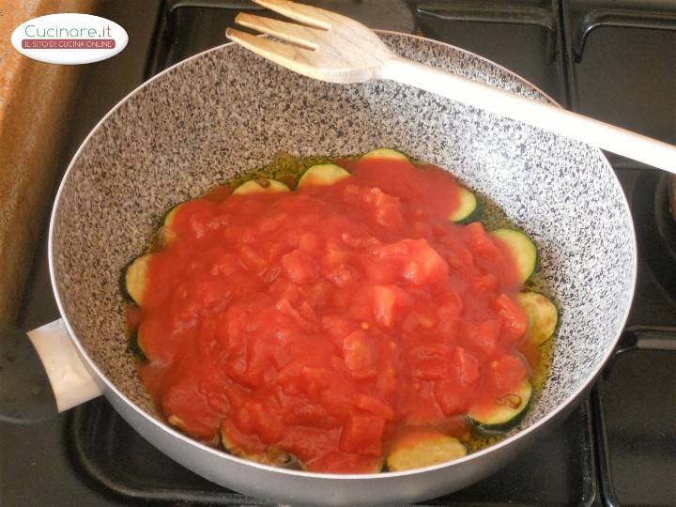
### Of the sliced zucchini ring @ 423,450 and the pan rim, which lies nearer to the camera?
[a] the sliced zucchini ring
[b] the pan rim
[b]

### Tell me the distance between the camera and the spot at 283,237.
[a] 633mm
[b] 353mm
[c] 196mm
[a]

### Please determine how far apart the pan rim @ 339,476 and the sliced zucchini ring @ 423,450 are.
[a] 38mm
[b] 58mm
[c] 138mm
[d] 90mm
[d]

